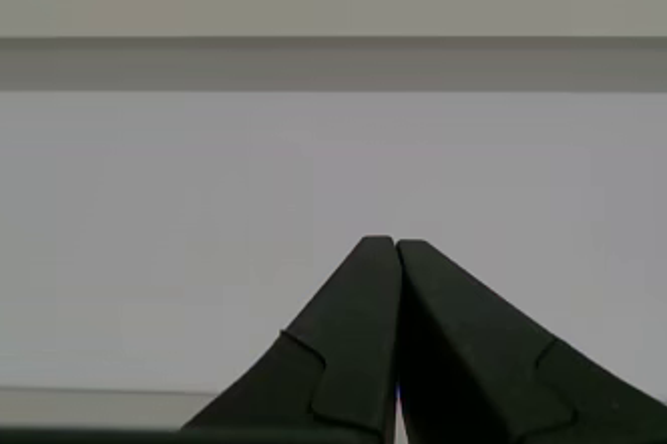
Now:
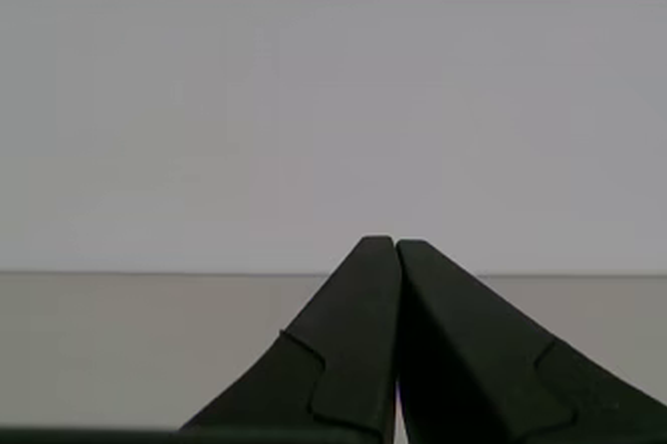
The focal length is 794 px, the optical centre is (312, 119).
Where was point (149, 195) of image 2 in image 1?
[142, 323]
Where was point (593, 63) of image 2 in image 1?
[604, 200]
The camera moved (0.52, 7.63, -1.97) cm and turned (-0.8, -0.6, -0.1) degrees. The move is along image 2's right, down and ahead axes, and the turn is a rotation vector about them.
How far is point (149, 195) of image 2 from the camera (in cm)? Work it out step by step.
In image 1: (142, 323)
Lens distortion: small
With the camera's turn undone = (142, 323) rotated by (0.8, 0.6, 0.1) degrees = (151, 311)
Shift in y = 311 - 195 = 116 px
Pixels from centre = 311 - 119 = 192 px
Depth = (focal length * move down - pixels from centre * move ahead) / shift = (794 * 7.63 - 192 * (-1.97)) / 116 = (6058.22 - (-378.24)) / 116 = 6436.46 / 116 = 55.5 cm
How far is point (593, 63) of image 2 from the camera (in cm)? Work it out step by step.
In image 1: (604, 200)
Lens distortion: small
With the camera's turn undone = (604, 200) rotated by (0.8, 0.6, 0.1) degrees = (613, 190)
Shift in y = 190 - 63 = 127 px
Pixels from centre = 190 - 119 = 71 px
Depth = (focal length * move down - pixels from centre * move ahead) / shift = (794 * 7.63 - 71 * (-1.97)) / 127 = (6058.22 - (-139.87)) / 127 = 6198.09 / 127 = 48.8 cm
